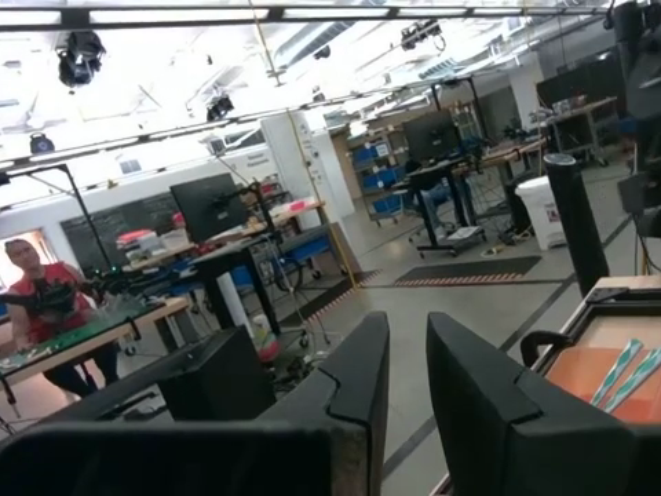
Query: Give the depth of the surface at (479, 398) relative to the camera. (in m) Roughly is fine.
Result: approx. 0.07 metres
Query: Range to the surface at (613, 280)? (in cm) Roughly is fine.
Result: approx. 86 centimetres
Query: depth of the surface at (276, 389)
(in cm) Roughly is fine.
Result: approx. 307 centimetres
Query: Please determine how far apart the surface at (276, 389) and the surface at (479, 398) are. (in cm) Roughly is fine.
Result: approx. 317 centimetres
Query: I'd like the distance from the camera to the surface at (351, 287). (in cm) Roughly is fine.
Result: approx. 495 centimetres
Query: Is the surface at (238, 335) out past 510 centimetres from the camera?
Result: no
